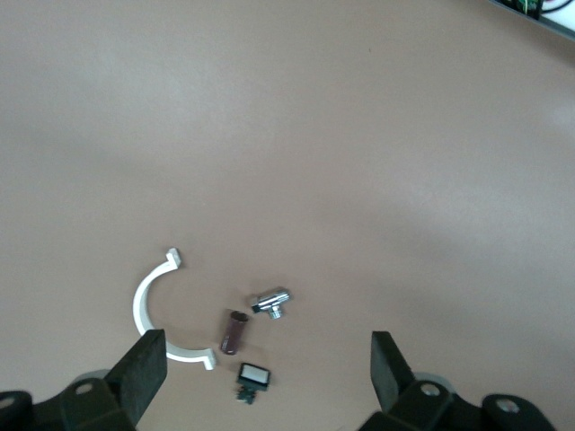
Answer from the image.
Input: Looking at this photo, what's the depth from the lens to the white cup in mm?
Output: no white cup in this image
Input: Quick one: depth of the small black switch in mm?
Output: 542
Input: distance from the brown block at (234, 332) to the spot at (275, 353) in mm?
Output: 80
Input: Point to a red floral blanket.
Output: no red floral blanket visible
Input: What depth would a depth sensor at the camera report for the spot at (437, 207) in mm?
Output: 516
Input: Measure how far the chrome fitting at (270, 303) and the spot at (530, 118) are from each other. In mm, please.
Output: 461
